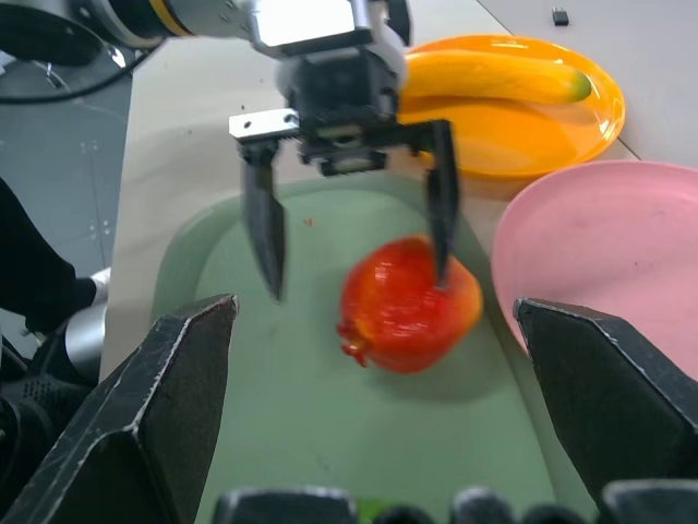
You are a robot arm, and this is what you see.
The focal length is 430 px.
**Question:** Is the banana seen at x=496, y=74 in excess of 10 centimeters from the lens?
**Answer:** yep

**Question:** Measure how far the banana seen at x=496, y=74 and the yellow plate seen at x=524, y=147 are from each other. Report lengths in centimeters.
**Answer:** approximately 6.8 centimeters

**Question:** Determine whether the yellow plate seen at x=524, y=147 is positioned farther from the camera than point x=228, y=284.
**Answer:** yep

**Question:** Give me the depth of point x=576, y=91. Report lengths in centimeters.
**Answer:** approximately 33.5 centimeters

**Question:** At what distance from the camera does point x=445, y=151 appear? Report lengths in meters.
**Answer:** approximately 0.196 meters

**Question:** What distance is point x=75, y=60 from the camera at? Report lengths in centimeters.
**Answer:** approximately 27.7 centimeters

